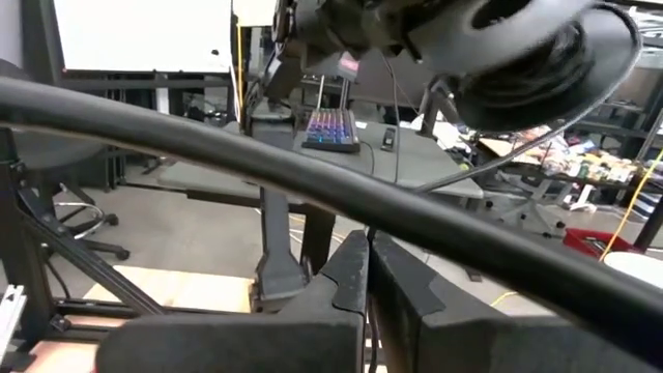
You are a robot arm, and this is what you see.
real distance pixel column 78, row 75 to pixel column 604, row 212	4.58 m
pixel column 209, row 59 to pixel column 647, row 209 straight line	4.11 m
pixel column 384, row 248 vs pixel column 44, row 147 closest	Pixel column 384, row 248
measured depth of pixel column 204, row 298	0.64 m
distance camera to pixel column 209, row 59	2.75 m
